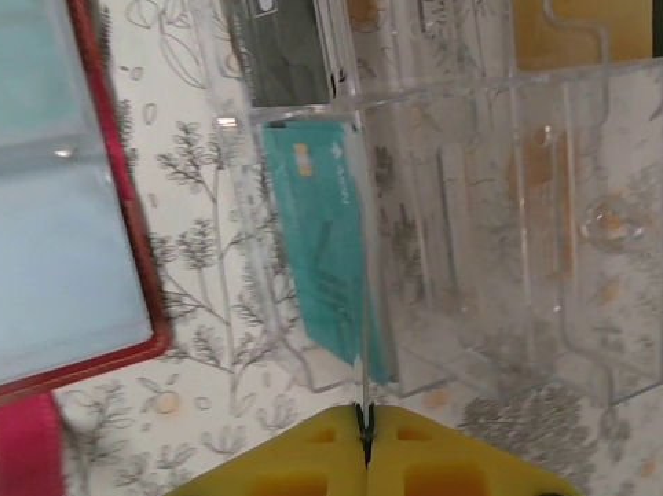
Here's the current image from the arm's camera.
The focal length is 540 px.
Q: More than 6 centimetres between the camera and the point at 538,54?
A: Yes
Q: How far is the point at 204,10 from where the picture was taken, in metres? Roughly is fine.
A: 0.18 metres
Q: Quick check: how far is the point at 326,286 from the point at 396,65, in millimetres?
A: 92 millimetres
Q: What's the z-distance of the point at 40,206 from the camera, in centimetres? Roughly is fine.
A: 17 centimetres
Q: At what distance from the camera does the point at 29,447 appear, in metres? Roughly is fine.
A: 0.19 metres
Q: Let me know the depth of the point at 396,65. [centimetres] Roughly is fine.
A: 21 centimetres
